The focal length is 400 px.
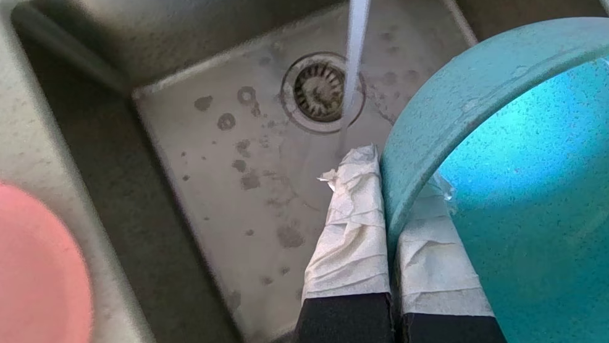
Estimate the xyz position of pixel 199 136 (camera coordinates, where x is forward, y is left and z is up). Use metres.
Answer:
(0.543, 0.136, 0.045)

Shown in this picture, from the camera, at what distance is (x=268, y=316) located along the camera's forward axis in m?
0.516

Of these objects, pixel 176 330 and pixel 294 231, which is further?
pixel 294 231

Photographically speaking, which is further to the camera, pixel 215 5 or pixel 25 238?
pixel 215 5

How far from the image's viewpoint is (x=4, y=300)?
305 mm

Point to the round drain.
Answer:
(319, 89)

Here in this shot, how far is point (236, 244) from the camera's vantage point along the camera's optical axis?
52.6 centimetres

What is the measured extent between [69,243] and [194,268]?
0.665ft

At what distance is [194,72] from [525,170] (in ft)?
1.565

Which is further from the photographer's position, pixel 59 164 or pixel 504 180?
pixel 59 164

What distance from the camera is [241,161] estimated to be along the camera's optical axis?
0.542 meters

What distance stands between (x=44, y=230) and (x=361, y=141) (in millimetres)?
373

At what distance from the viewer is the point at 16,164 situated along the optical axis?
1.050 feet

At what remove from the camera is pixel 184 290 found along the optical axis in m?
0.422

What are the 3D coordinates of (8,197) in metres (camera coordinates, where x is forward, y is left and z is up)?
(0.303, 0.208, -0.019)

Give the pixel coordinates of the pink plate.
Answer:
[6,278]

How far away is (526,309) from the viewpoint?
0.538 feet

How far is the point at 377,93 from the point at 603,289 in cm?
43.8

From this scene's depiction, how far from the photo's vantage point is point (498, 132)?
15.5 centimetres
